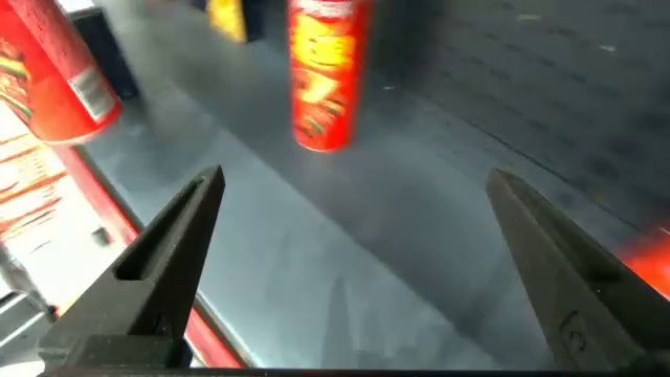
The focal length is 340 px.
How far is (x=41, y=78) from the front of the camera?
219mm

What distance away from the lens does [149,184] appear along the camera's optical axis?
349mm

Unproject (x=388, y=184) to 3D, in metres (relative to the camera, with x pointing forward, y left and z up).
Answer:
(0.384, -0.062, 0.003)

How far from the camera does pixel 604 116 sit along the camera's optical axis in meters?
0.272

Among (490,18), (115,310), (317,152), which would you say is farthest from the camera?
(317,152)

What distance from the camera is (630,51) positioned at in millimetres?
235

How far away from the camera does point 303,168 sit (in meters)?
0.385

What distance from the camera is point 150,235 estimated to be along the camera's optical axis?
0.088 meters

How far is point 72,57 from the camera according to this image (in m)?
0.226

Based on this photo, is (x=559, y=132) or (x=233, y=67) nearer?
(x=559, y=132)

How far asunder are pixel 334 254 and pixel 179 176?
0.182 m

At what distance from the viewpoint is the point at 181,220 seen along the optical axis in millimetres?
95

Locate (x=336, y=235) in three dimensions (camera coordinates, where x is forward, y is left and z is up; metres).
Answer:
(0.339, -0.003, -0.047)

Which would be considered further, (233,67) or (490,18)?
(233,67)

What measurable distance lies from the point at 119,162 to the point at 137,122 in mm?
62

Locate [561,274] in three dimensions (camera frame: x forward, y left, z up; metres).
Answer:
(0.083, -0.056, -0.021)

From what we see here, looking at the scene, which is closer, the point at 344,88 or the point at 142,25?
the point at 344,88

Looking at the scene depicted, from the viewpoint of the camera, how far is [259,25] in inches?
19.53

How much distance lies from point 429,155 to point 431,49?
0.127 meters

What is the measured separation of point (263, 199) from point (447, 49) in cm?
23.4

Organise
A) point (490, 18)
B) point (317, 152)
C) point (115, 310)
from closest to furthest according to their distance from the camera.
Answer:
point (115, 310) → point (490, 18) → point (317, 152)

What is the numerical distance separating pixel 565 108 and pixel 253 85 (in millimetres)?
354

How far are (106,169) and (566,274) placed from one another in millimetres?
403
